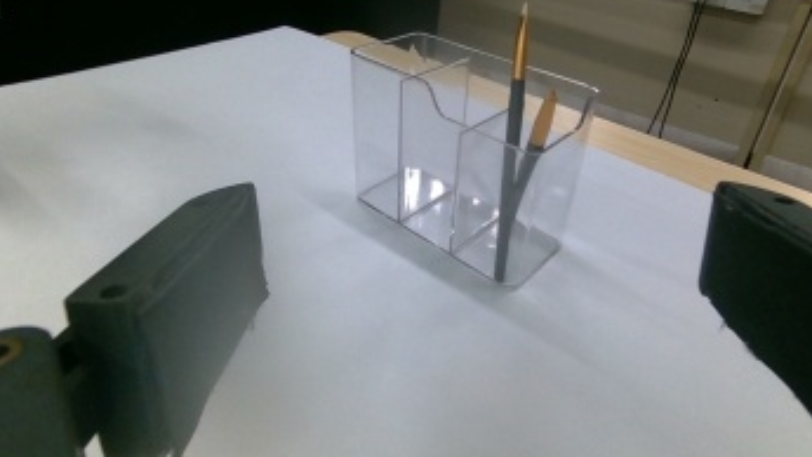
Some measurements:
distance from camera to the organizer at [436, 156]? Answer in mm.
approx. 267mm
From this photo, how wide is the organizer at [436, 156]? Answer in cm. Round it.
approx. 13cm
